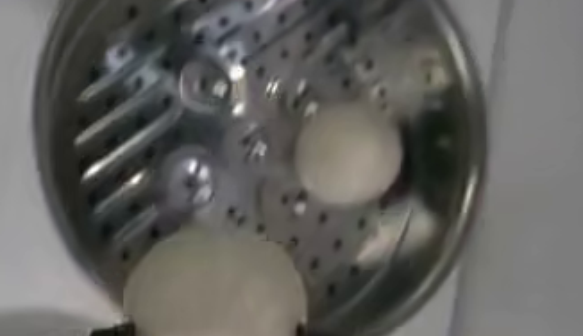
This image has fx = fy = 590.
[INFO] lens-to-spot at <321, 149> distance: 16.9in
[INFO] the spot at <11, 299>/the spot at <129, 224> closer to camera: the spot at <129, 224>
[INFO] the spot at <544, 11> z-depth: 29.1in
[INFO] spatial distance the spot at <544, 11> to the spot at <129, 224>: 22.2in
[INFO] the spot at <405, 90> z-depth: 17.6in
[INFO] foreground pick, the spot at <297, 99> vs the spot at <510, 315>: the spot at <297, 99>
